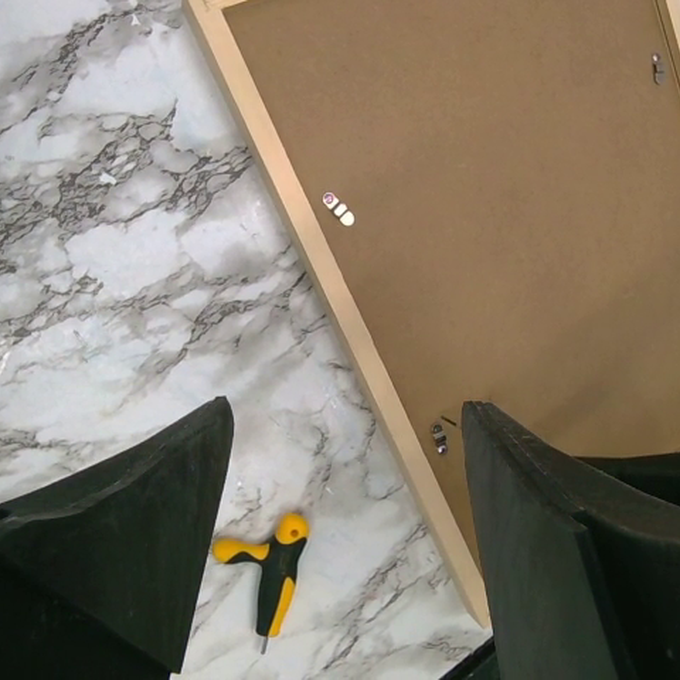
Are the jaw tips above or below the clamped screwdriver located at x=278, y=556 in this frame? Above.
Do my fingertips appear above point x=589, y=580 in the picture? Yes.
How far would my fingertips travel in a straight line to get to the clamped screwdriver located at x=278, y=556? About 22.2 cm.
